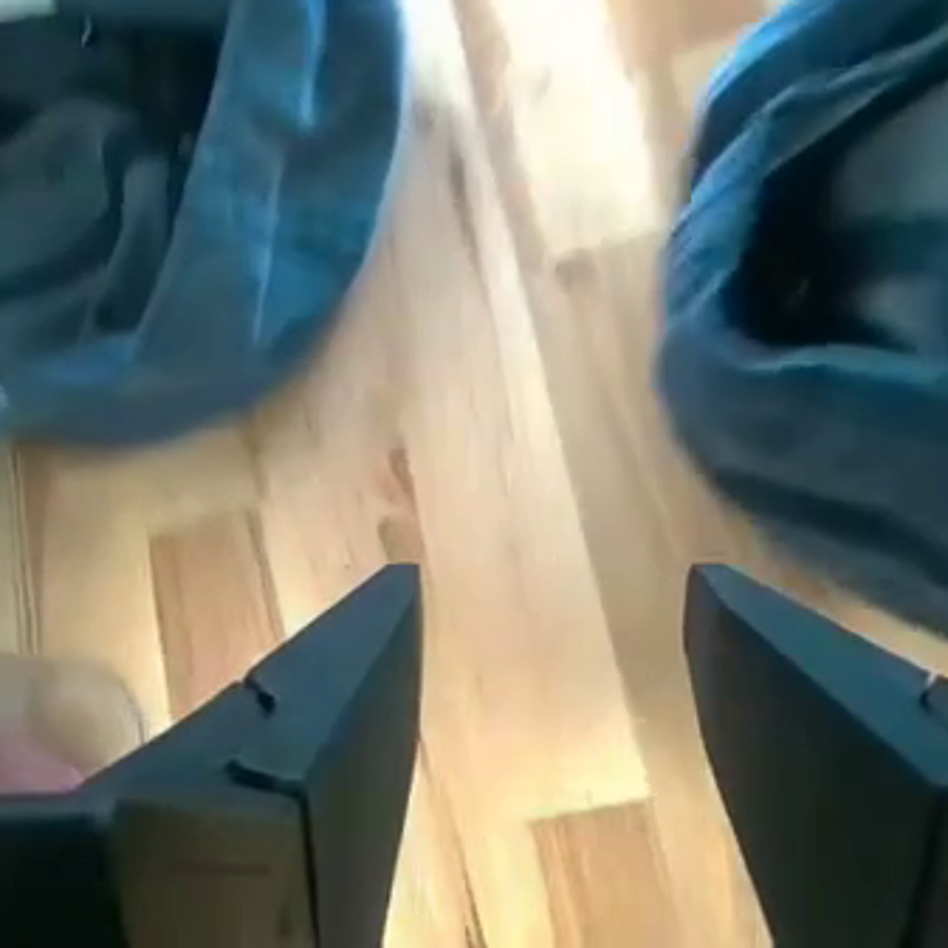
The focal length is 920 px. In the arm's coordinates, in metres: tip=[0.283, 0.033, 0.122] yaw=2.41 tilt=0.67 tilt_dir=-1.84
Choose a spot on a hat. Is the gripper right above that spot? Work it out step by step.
Hat: at (23, 224)
Where the gripper would land: (697, 631)
Error right in the picture ≈ -0.212 m
Error up in the picture ≈ 0.135 m
Picture right, in the arm's axes = (cos(yaw), sin(yaw)) = (cos(2.41), sin(2.41)) = (-0.744, 0.668)
Picture up, in the arm's axes = (-sin(yaw), cos(yaw)) = (-0.668, -0.744)
Move = error right × picture right + error up × picture up = -0.212 × (-0.744, 0.668) + 0.135 × (-0.668, -0.744) = (0.068, -0.242) m
Target = tip + move = (0.283, 0.033) + (0.068, -0.242) = (0.351, -0.209) m
Distance to move = √(0.068² + (-0.242)²) = 0.251 m
Lined up (within 0.02 m)? 0.251 ≥ 0.02, so no
